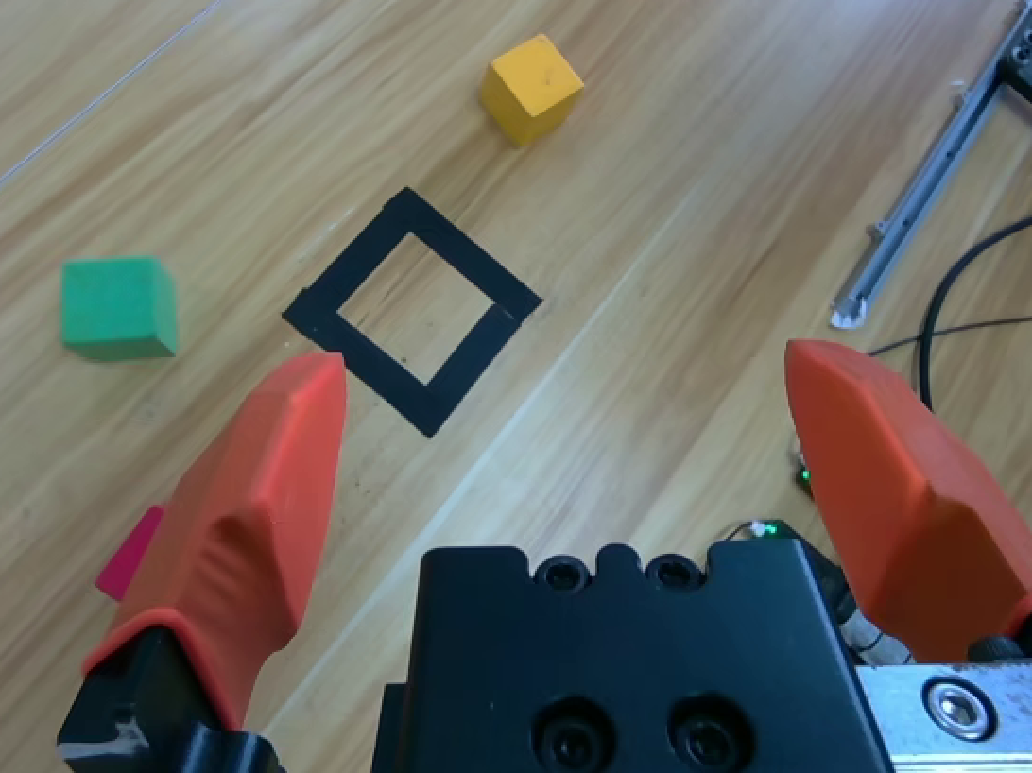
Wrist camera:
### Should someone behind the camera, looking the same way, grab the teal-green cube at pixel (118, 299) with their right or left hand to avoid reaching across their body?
Left

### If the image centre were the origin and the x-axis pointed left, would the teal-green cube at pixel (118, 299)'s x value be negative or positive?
Positive

